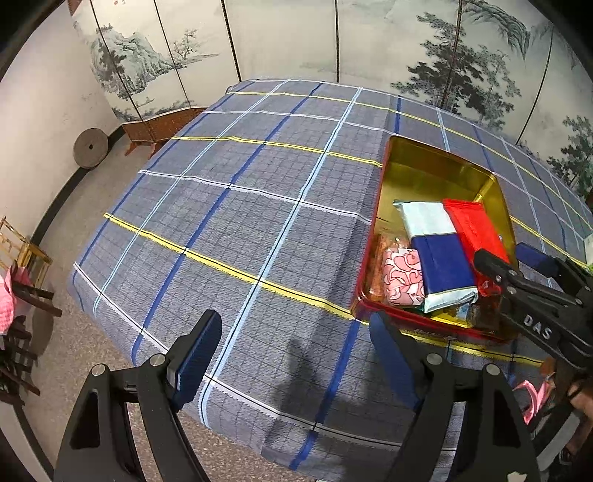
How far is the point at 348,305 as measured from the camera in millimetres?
207

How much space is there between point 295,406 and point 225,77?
1.36 m

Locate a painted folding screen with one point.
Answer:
(281,33)

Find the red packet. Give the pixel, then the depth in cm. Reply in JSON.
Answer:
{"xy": [474, 230], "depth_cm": 17.1}

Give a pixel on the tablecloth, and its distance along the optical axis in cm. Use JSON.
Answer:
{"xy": [241, 222], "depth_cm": 26.4}

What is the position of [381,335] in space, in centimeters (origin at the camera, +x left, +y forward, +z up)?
(-4.0, 9.6, -3.9)

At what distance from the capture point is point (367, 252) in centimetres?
18.1

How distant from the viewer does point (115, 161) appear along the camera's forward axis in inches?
64.81

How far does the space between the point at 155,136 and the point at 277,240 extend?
188.7 centimetres

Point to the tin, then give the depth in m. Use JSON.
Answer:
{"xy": [426, 163], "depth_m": 0.271}

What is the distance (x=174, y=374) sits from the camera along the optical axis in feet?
0.21

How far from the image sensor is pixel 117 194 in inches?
53.42

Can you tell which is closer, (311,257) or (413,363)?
(413,363)

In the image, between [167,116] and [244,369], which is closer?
[244,369]

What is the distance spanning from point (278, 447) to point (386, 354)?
0.15m

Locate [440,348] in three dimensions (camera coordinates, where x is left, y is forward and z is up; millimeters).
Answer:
(-140, 175, -93)

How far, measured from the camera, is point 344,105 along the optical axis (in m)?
0.41

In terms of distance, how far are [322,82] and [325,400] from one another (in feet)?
2.19

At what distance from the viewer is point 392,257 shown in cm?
17.9

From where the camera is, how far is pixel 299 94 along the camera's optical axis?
0.45 metres

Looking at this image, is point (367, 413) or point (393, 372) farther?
point (367, 413)

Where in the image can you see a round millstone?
(90, 148)
